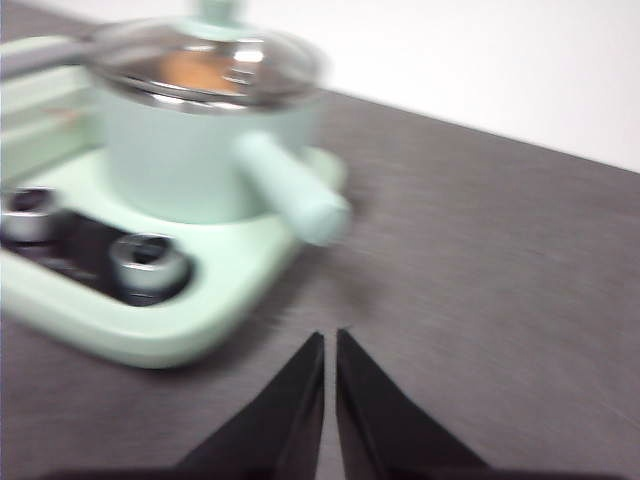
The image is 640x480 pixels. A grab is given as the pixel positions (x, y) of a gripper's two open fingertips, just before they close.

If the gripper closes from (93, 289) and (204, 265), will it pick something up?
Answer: Yes

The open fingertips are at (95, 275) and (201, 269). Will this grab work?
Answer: Yes

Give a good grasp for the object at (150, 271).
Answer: [[94, 276], [201, 265]]

